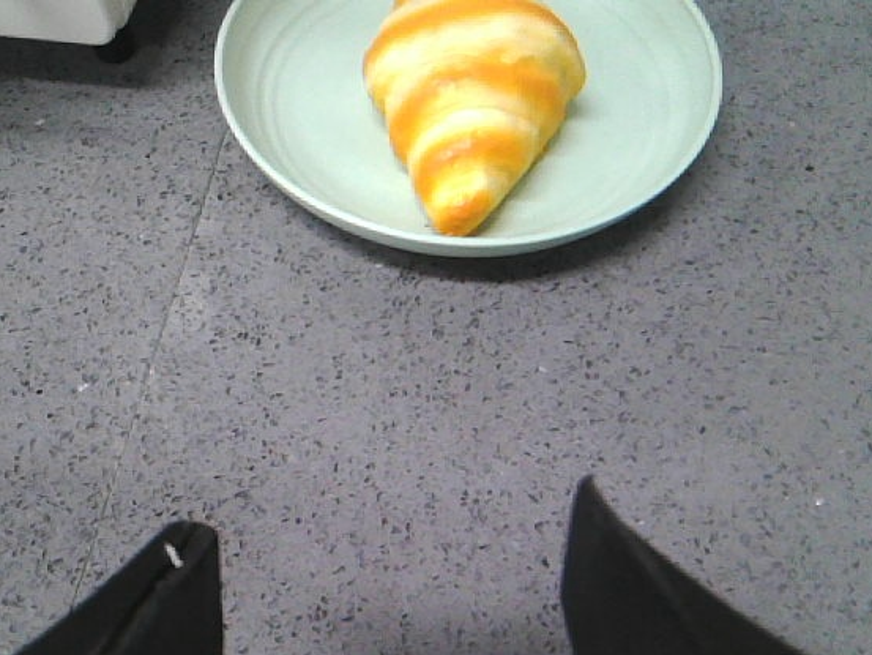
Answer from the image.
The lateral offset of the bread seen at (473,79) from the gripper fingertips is 0.03 m to the right.
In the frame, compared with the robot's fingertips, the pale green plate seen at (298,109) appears higher.
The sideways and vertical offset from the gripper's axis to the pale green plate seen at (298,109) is 0.04 m to the left and 0.05 m up.
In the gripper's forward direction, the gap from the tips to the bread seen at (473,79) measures 0.19 m.
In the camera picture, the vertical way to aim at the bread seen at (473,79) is up.
